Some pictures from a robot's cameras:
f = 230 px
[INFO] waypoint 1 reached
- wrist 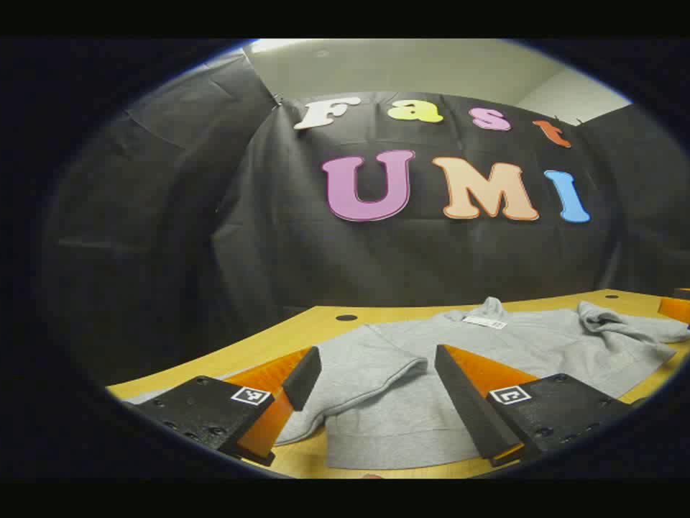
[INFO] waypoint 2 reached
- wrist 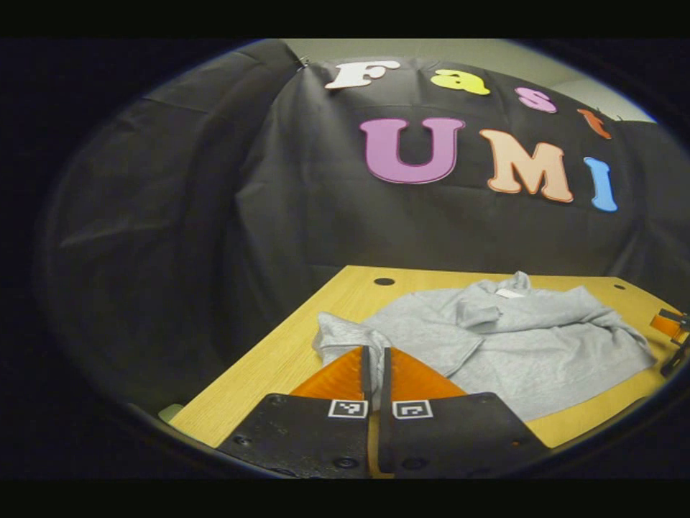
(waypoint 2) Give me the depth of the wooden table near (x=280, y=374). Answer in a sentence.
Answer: It's 28.2 cm away.
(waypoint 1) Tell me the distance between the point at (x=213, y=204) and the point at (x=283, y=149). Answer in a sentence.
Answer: I get 34.1 cm.
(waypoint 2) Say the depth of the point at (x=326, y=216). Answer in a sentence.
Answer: It's 70.8 cm away.
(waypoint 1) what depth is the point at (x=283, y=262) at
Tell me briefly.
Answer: Estimated at 73.3 cm.
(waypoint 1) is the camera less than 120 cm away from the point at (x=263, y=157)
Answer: yes
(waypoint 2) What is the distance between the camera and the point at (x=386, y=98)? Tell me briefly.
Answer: 54.9 cm or so.
